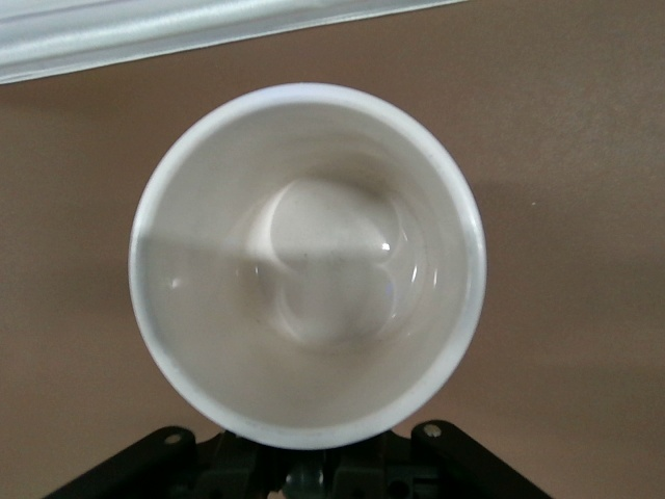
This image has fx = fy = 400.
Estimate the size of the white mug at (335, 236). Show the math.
Real span ≈ 8.9 cm
Edges: (180, 392), (434, 138)
Span in the image = sqrt((434 - 180)^2 + (392 - 138)^2) = 359 px
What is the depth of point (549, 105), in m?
0.201
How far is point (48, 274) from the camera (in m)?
0.273
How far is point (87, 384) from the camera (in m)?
0.276
